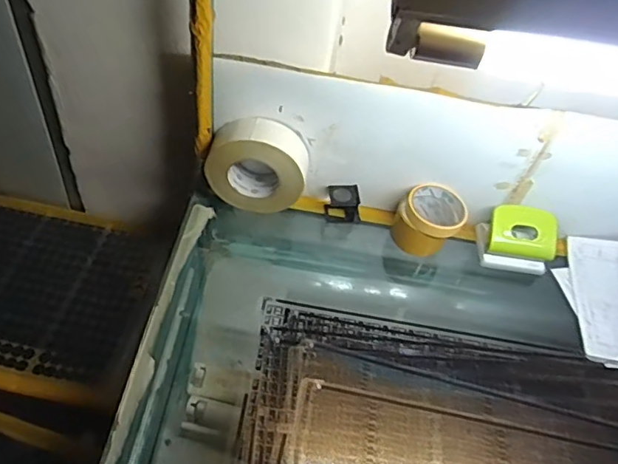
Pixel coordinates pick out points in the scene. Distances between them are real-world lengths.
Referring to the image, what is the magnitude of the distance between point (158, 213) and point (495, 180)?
607 mm

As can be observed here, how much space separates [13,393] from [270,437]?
46.4 centimetres

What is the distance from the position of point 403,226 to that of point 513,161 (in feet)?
0.592

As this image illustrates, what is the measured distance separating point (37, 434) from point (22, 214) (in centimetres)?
46.5

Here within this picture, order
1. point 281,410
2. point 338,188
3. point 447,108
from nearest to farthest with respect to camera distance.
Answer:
point 281,410
point 447,108
point 338,188

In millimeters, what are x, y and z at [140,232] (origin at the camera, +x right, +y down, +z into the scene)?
(-338, 1, 1039)

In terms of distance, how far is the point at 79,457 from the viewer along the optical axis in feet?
2.482

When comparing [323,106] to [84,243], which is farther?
[84,243]

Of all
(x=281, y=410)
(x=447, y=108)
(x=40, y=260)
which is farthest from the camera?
(x=40, y=260)

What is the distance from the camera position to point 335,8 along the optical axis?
672 mm

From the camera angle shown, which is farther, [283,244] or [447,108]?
[283,244]

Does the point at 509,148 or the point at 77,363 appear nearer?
the point at 509,148

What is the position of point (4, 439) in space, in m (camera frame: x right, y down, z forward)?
(-0.454, 0.310, 0.762)

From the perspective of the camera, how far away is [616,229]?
41.36 inches

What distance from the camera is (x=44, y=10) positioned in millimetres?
736

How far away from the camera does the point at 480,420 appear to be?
0.664 m

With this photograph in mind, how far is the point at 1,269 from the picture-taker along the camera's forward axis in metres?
0.951

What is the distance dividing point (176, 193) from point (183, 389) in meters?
0.358

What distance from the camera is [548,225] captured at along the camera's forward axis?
82.3 centimetres

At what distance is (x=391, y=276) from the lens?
100.2 centimetres

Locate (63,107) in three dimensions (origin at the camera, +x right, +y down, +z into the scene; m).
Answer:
(-0.413, -0.210, 0.867)

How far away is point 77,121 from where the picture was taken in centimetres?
88.2

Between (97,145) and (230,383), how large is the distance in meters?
0.475
